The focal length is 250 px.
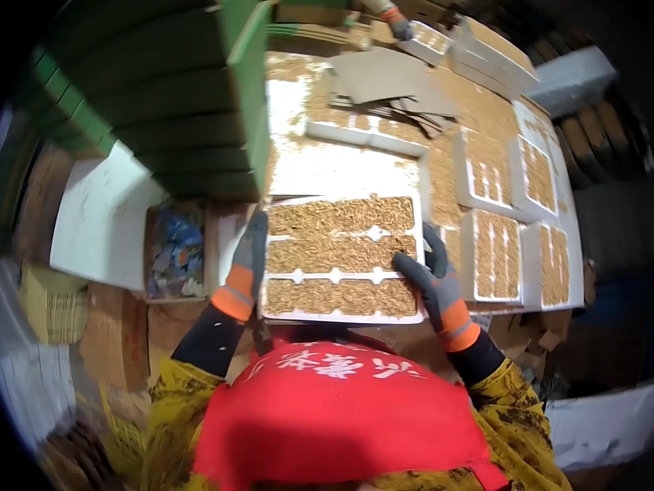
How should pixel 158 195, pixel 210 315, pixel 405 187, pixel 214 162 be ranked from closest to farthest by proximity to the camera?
pixel 210 315 < pixel 214 162 < pixel 158 195 < pixel 405 187

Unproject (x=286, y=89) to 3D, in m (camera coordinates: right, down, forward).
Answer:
(-0.155, -0.536, 0.745)

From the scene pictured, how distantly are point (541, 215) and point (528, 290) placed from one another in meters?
0.50

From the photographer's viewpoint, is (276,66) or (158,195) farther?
(276,66)

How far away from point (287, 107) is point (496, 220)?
2.383 feet

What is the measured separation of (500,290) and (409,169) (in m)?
0.46

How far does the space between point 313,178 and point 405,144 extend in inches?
11.72

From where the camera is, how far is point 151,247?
53.0cm

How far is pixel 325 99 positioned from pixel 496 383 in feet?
2.55

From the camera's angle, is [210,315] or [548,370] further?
[548,370]

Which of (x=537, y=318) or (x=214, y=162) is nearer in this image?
(x=214, y=162)

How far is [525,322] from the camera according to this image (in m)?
1.71

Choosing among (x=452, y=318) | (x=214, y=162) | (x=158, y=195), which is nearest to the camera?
(x=452, y=318)

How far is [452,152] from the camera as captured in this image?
2.277 feet

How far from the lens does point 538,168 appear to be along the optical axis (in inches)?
22.53

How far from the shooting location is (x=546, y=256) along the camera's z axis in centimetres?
50.2

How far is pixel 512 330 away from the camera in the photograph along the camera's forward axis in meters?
1.67

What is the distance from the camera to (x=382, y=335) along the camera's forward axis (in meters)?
1.42

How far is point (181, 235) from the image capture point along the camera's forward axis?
0.52 m

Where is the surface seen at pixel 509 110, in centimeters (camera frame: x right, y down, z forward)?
(86.4, -68.6, 86.2)

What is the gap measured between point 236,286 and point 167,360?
5.93 inches

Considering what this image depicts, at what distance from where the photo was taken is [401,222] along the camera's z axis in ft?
1.07

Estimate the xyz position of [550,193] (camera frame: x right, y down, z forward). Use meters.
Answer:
(0.715, -0.181, 0.566)
